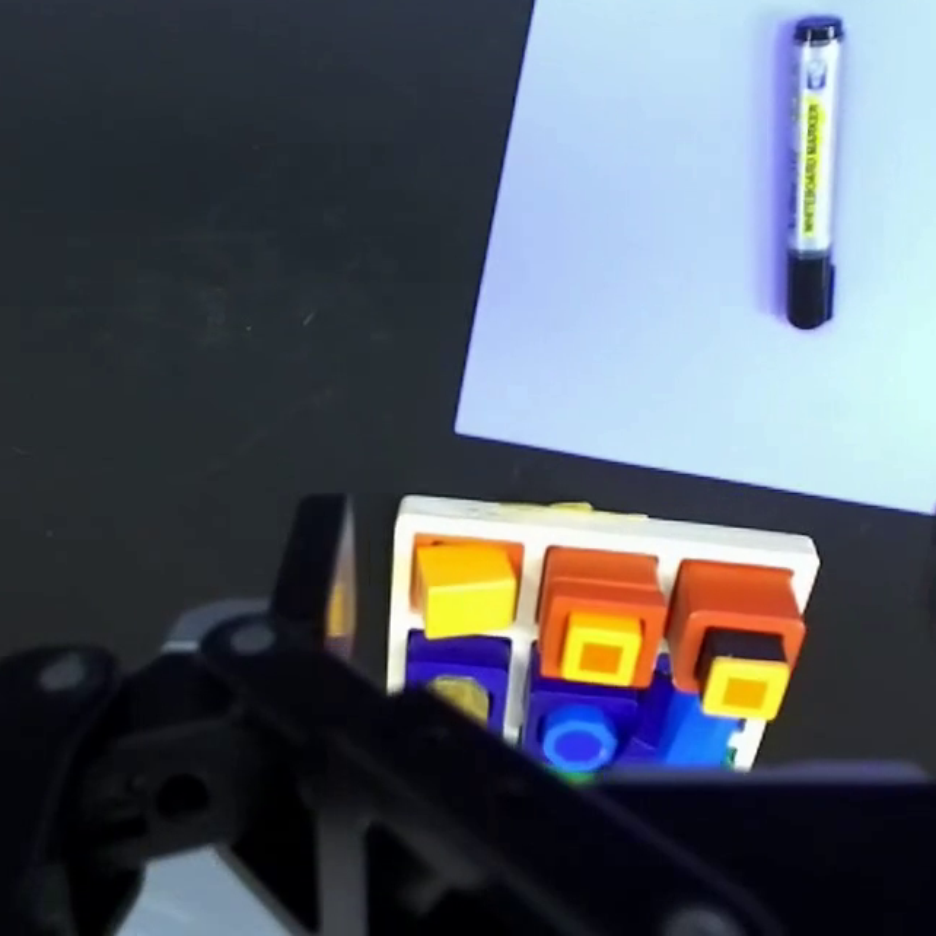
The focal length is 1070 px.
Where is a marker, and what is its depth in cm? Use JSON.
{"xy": [820, 29], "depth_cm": 39.5}
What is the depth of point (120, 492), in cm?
57.0
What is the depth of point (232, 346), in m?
0.51
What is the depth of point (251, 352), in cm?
51.3
